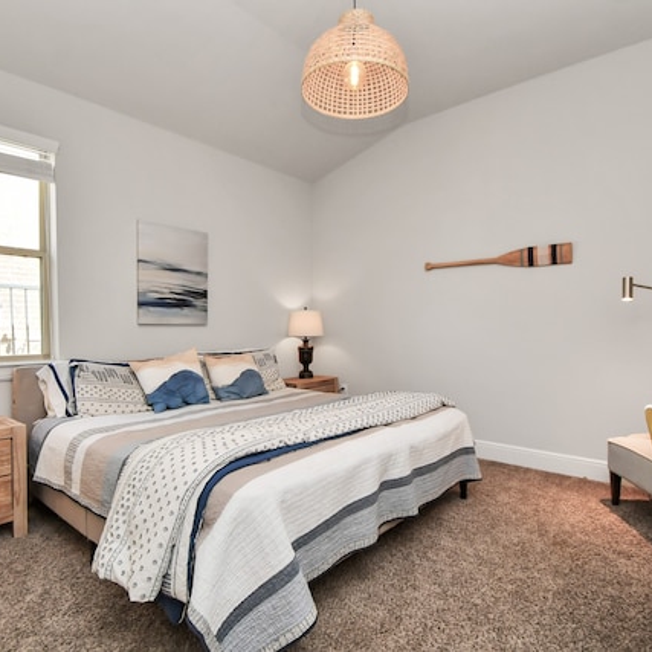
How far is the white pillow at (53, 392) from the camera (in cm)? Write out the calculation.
Edge pixels: (54, 360), (57, 417)
Physical size ≈ 34.9 cm
Apparent size = √((57 - 54)² + (417 - 360)²) = 57 px
Focal length ≈ 430 px
Depth = focal length · physical size / apparent size = 430 · 34.9 / 57 = 263.3 cm
